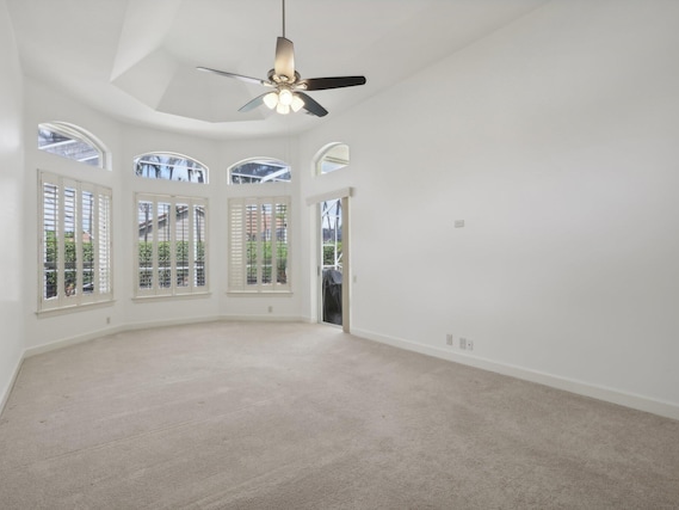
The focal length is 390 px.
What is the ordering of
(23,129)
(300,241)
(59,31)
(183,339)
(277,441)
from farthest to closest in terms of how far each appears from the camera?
(300,241) → (183,339) → (23,129) → (59,31) → (277,441)

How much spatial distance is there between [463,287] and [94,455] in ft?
12.4

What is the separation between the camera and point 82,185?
19.2 feet

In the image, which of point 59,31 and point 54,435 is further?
point 59,31

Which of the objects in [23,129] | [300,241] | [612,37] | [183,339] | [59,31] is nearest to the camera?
[612,37]

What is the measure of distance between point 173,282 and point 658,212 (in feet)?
22.7

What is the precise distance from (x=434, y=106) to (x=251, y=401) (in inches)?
157

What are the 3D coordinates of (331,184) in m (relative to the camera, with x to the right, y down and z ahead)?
(-0.14, -1.20, 6.71)

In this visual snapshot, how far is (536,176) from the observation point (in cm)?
390

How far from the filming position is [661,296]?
3.11m

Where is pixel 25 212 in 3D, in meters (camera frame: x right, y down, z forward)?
(-3.97, -0.54, 5.00)

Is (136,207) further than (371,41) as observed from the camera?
Yes

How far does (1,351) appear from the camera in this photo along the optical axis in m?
3.38

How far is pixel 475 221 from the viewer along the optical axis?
4.46 m

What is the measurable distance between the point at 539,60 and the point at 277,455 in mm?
4189

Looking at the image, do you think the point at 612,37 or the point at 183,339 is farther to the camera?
the point at 183,339

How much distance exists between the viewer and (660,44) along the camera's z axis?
309 centimetres

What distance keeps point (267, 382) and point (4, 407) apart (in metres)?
2.19

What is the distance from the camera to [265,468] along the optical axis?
2358mm

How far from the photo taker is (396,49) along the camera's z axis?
4.58 meters

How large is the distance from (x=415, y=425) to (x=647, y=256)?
2.31 metres

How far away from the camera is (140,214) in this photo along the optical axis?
270 inches

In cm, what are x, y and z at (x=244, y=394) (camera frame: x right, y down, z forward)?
(-87, 128, 361)
